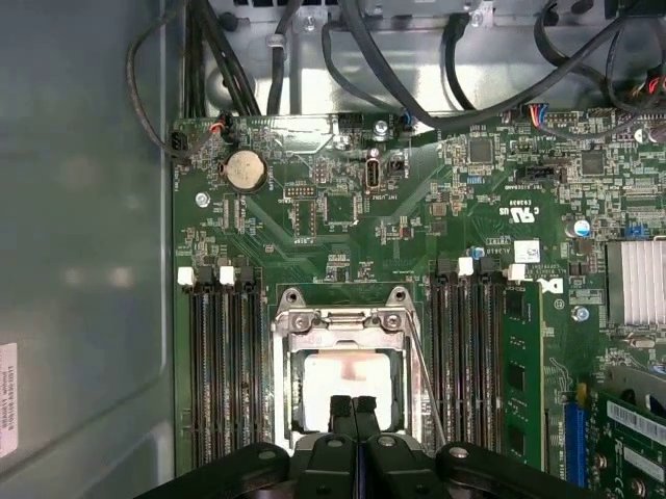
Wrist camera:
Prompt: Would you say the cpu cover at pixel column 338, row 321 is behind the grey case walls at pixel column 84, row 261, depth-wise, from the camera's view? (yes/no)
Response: yes

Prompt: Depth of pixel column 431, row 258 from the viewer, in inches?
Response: 8.4 in

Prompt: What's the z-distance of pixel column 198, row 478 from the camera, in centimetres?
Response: 9.2 cm

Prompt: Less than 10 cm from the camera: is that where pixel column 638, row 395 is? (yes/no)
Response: no

